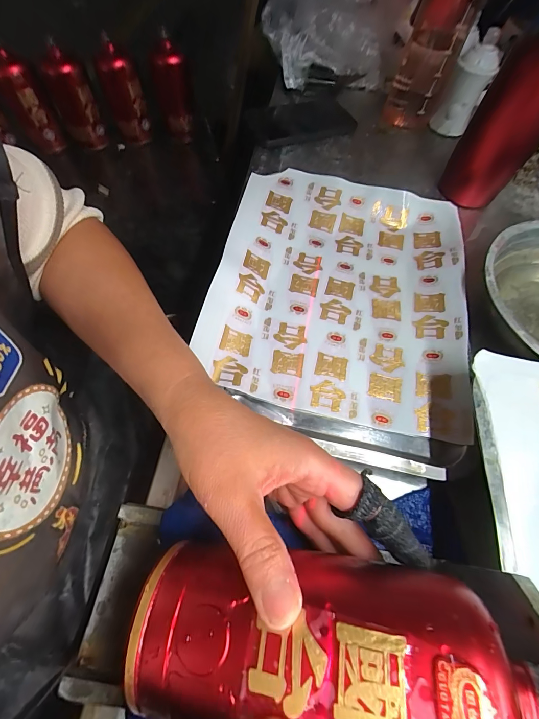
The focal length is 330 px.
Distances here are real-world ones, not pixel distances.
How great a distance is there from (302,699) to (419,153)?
1.996 ft

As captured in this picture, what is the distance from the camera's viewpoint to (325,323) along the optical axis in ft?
1.162

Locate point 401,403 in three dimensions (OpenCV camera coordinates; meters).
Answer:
(0.125, 0.042, 0.313)

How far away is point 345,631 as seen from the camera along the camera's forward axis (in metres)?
0.135

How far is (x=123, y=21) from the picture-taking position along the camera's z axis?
0.715 m

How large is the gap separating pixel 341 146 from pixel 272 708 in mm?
633

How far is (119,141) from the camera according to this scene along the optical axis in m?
0.815

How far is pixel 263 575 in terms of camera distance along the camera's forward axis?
143 mm

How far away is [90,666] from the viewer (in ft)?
0.669

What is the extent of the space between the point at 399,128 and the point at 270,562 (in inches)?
25.85

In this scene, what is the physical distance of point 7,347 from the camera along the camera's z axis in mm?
184

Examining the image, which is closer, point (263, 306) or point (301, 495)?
point (301, 495)

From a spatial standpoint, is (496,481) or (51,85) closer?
(496,481)

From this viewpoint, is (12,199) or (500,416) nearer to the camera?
(12,199)

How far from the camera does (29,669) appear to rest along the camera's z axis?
21.9 centimetres

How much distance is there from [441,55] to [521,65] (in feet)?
0.622

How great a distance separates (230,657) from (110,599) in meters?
0.126

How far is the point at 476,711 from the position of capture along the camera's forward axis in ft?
0.382

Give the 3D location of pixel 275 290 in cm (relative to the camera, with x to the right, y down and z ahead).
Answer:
(0.6, -7.7, 36.6)

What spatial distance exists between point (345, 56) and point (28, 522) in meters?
0.823

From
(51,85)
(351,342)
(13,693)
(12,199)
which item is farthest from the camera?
(51,85)

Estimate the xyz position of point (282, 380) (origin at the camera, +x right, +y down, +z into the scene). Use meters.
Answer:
(0.012, 0.020, 0.318)

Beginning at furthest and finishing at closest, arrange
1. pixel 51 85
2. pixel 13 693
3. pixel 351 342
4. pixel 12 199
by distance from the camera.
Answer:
1. pixel 51 85
2. pixel 351 342
3. pixel 13 693
4. pixel 12 199
